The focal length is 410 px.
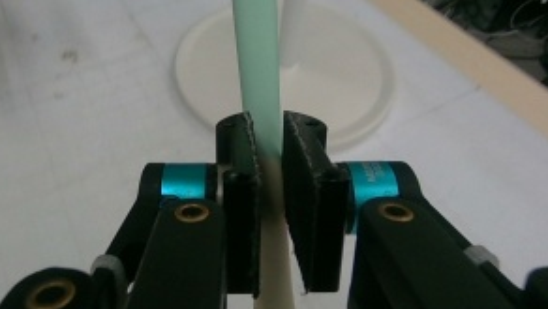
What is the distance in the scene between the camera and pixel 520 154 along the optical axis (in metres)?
0.36

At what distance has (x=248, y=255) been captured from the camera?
0.08 meters

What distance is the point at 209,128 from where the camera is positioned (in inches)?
13.36

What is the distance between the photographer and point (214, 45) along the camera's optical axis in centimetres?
39.4

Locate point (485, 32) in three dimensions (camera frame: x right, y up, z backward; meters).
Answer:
(0.801, 0.470, -1.637)

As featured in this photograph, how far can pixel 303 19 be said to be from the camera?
0.35 meters

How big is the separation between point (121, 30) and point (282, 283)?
1.270 feet

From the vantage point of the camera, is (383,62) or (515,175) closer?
(515,175)

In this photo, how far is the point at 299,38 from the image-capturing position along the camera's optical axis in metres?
0.37

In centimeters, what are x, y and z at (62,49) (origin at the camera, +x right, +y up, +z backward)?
(-21.2, 10.6, -38.3)

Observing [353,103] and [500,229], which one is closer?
[500,229]

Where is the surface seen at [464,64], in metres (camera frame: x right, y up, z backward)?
(0.192, 0.092, -0.435)

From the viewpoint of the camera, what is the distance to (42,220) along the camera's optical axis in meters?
0.28

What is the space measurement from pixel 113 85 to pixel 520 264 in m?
0.35

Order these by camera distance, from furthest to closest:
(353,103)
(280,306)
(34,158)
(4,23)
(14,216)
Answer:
(4,23)
(353,103)
(34,158)
(14,216)
(280,306)

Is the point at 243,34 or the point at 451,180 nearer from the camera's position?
the point at 243,34

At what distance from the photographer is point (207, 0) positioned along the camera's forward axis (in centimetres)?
45.8

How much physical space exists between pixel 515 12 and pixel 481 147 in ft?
4.88

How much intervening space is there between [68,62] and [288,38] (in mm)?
212

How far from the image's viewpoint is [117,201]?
0.955 feet

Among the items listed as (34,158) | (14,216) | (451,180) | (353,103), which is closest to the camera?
(14,216)

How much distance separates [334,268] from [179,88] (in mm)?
311

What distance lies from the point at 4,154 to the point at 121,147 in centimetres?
9.3
